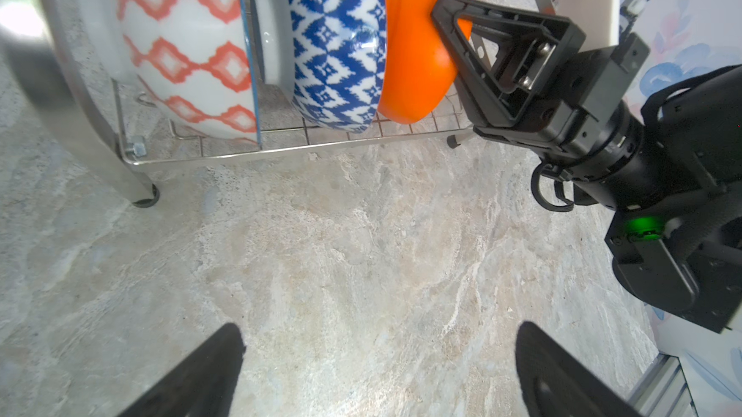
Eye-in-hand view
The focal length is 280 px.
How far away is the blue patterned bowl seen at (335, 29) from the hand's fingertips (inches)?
4.8 inches
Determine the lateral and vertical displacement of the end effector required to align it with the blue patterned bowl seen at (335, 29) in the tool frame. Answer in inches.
0.8 inches left, 3.3 inches up
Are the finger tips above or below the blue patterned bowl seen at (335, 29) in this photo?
below
